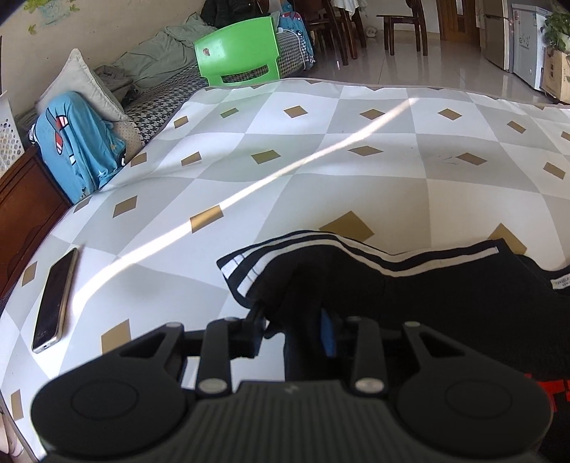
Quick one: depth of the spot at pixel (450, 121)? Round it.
Around 0.42 meters
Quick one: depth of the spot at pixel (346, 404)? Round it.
Around 0.05 meters
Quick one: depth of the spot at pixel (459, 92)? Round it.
Around 0.50 meters
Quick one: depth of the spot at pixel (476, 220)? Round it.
Around 0.23 meters
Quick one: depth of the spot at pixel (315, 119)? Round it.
Around 0.53 meters
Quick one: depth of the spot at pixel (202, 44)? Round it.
Around 0.66 meters
